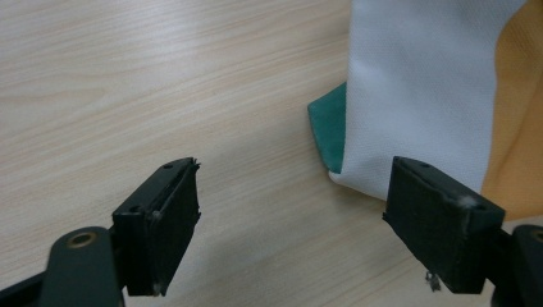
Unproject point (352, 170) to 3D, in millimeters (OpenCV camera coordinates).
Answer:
(33, 7, 115)

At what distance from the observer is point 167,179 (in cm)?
8.0

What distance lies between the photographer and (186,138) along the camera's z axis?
0.157 m

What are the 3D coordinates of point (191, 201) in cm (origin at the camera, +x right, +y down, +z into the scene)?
(-2.6, 1.6, 9.1)

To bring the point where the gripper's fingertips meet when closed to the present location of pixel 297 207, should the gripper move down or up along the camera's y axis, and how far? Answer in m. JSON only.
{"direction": "down", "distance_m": 0.020}

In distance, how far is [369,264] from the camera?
128mm

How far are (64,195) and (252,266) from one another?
10.0 centimetres

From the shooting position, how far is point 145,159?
14.9cm

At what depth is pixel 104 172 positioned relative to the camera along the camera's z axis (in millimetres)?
144

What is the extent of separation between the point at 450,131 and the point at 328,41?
122 mm

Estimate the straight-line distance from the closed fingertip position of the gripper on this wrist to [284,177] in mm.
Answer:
35

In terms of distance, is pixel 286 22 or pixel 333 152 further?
pixel 286 22

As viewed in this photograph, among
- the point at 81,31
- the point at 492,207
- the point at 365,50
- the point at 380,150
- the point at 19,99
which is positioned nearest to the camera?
the point at 492,207

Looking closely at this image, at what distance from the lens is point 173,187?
80mm

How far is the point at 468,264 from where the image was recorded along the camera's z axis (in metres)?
0.067

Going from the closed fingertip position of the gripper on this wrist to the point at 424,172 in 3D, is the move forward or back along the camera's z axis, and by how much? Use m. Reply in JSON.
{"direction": "back", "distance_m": 0.030}

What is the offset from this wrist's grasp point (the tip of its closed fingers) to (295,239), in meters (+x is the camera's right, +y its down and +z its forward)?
(0.002, 0.033, 0.018)

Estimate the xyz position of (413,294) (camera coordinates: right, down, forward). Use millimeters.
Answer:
(63, 63, 122)

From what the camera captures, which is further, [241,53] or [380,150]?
[241,53]

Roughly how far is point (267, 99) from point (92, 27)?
0.142 meters

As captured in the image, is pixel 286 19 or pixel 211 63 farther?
pixel 286 19

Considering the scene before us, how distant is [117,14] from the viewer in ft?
0.687

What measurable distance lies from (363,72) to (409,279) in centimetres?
9.7

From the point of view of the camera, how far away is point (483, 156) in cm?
11.1

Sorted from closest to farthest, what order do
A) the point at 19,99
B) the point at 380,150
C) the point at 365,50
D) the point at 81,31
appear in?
the point at 380,150 → the point at 365,50 → the point at 19,99 → the point at 81,31

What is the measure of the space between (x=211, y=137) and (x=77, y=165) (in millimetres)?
71

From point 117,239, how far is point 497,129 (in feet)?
0.498
